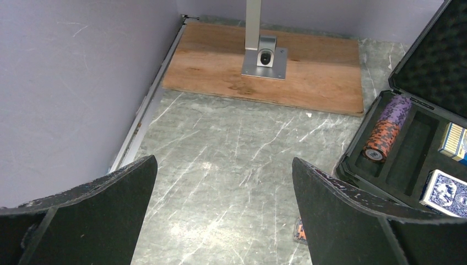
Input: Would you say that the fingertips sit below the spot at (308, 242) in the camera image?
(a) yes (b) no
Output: b
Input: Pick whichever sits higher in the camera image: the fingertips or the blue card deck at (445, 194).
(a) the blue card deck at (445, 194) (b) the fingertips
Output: b
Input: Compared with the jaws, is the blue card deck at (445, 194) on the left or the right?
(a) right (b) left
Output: a
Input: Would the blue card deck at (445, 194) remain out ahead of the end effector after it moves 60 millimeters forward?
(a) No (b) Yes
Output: b
